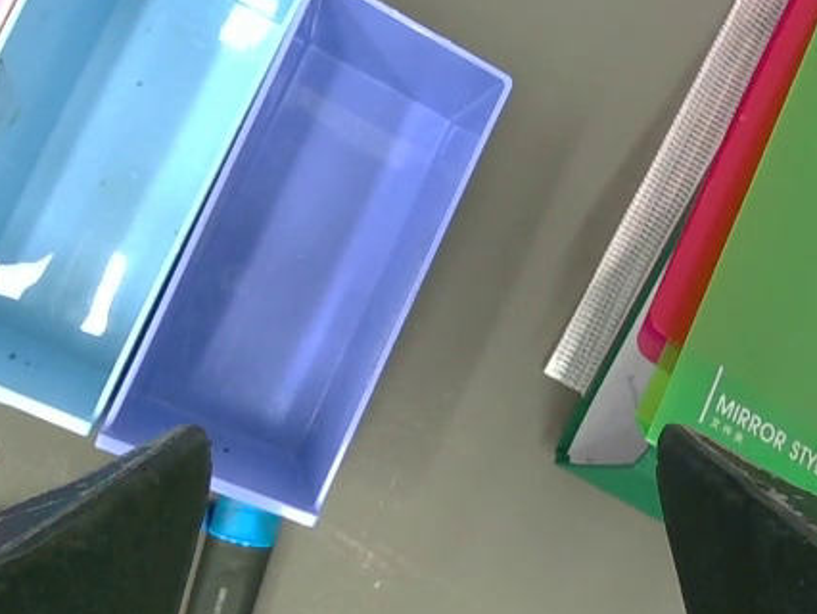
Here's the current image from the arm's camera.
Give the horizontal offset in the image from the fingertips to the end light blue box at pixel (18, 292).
That's 16.6cm to the left.
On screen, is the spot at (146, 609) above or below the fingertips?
In the picture, the spot at (146, 609) is below the fingertips.
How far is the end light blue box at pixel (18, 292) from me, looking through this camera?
Looks like 29.3cm.
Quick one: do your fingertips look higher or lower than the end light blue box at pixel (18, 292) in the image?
The fingertips are lower in the image.
